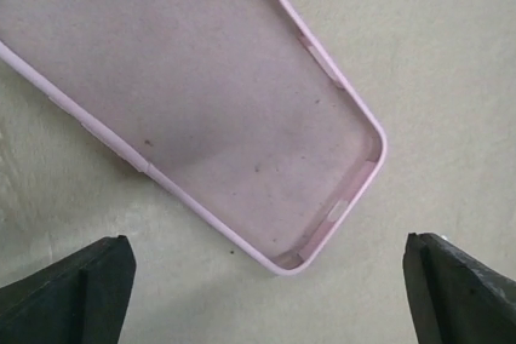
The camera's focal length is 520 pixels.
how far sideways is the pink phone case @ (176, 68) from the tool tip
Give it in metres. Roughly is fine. left: 0.03
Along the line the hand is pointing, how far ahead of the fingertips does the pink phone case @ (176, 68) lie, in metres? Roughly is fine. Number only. 0.06
